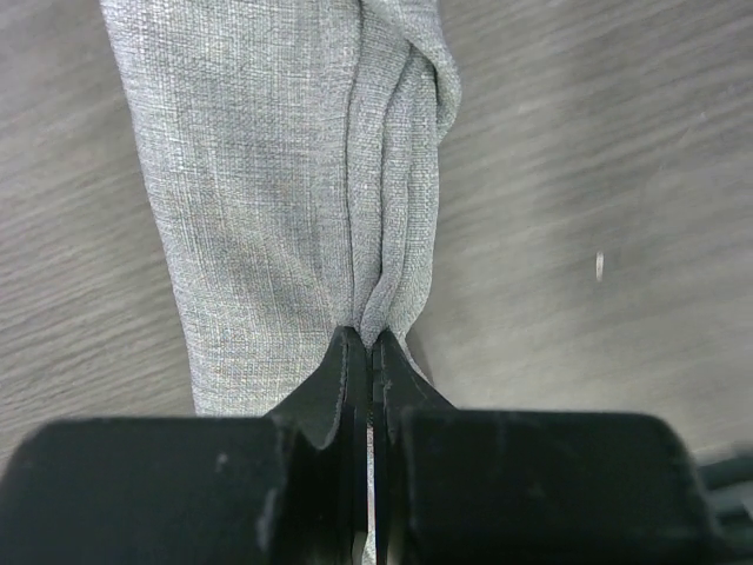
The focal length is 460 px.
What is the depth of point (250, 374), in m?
0.167
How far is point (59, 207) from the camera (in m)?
0.152
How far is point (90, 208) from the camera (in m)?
0.152
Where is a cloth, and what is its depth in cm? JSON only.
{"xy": [291, 118], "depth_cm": 13.6}
